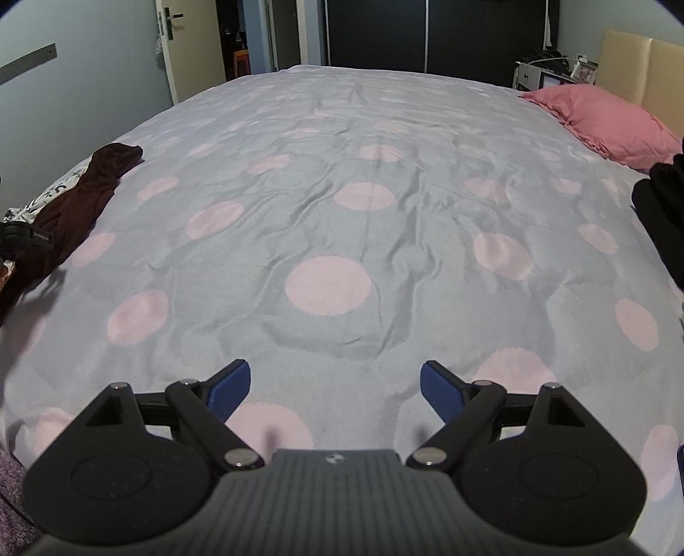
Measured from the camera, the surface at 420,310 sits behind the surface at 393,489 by 20.8 centimetres.
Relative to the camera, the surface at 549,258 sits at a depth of 29.7 centimetres.
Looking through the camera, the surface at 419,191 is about 38.9 centimetres away.
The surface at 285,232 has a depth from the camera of 33.2 centimetres.
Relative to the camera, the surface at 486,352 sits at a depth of 22.5 centimetres.
